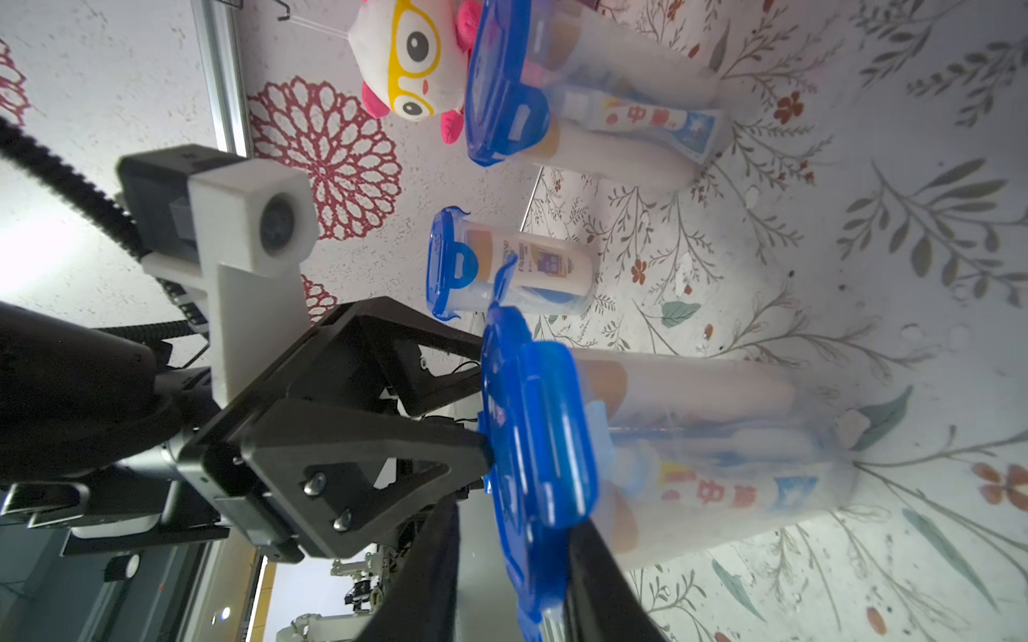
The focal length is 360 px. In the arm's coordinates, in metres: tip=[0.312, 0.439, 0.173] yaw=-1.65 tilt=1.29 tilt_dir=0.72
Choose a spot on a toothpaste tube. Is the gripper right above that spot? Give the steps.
Toothpaste tube: pixel (740, 489)
Where the gripper would land: (738, 497)
Gap right in the image ≈ -0.003 m
Gap up in the image ≈ 0.002 m
Image right, in the arm's axes = (cos(yaw), sin(yaw)) = (cos(-1.65), sin(-1.65)) = (-0.079, -0.997)
Image up, in the arm's axes = (-sin(yaw), cos(yaw)) = (0.997, -0.079)
Move = gap right × image right + gap up × image up = -0.003 × (-0.079, -0.997) + 0.002 × (0.997, -0.079) = (0.002, 0.003) m
New position = tip + move = (0.312, 0.439) + (0.002, 0.003) = (0.314, 0.442) m
Distance to move = √(0.002² + 0.003²) = 0.004 m
Lined up (within 0.02 m)? 0.004 < 0.02, so yes
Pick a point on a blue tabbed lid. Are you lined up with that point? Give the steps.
Blue tabbed lid: pixel (535, 445)
Where the gripper would land: (738, 497)
Gap right in the image ≈ 0.015 m (measured in the arm's xy plane; from this camera angle, the point appears left of the landing spot)
Gap up in the image ≈ 0.017 m
Image right, in the arm's axes = (cos(yaw), sin(yaw)) = (cos(-1.65), sin(-1.65)) = (-0.079, -0.997)
Image up, in the arm's axes = (-sin(yaw), cos(yaw)) = (0.997, -0.079)
Move = gap right × image right + gap up × image up = 0.015 × (-0.079, -0.997) + 0.017 × (0.997, -0.079) = (0.016, -0.016) m
New position = tip + move = (0.312, 0.439) + (0.016, -0.016) = (0.328, 0.423) m
Distance to move = √(0.016² + (-0.016)²) = 0.023 m
Lined up (within 0.02 m)? 0.023 ≥ 0.02, so no
